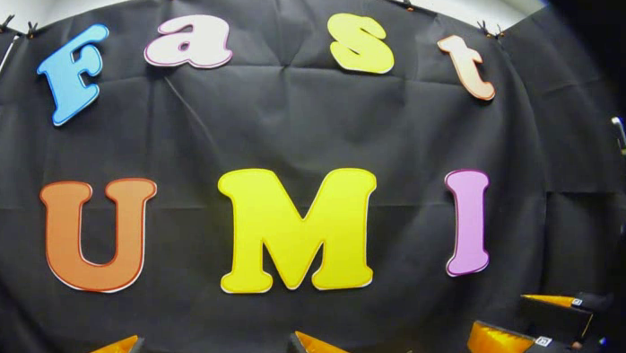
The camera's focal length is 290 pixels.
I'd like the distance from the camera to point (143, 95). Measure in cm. 53.4 centimeters.
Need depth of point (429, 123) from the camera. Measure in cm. 70.5 centimeters.
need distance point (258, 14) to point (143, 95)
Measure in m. 0.407 meters.
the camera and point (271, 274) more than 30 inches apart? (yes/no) No.
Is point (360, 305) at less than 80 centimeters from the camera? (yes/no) Yes.
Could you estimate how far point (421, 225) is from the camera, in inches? 25.3 inches.
